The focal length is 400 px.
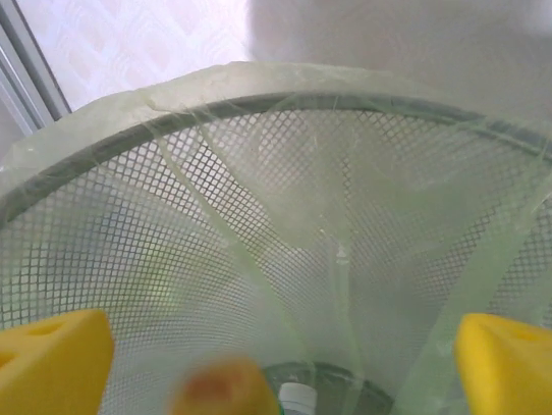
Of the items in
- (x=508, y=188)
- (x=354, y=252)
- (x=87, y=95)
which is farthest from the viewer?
(x=87, y=95)

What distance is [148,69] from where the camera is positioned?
31.7 centimetres

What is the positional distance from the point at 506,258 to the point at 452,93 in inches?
3.95

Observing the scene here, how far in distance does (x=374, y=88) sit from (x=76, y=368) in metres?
0.142

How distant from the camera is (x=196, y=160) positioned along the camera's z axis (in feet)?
0.562

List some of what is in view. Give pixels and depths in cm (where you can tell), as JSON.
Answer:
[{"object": "bin", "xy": [291, 108], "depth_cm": 17.0}, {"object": "white-capped bottle", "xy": [298, 399]}]

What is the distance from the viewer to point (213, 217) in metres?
0.195

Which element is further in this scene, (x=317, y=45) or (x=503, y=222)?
(x=317, y=45)

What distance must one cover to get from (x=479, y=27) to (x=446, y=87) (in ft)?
0.116

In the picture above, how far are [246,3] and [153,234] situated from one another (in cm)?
15.0

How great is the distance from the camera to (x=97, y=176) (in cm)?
15.3

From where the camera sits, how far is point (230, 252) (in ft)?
0.720

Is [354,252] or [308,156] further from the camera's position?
[354,252]

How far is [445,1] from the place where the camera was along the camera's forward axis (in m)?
0.192

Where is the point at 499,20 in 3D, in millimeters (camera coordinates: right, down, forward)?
(107, -89, 188)

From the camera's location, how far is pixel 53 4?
30.8cm

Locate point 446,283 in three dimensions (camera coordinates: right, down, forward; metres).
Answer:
(0.089, 0.040, 0.206)

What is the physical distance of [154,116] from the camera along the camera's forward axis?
158 millimetres
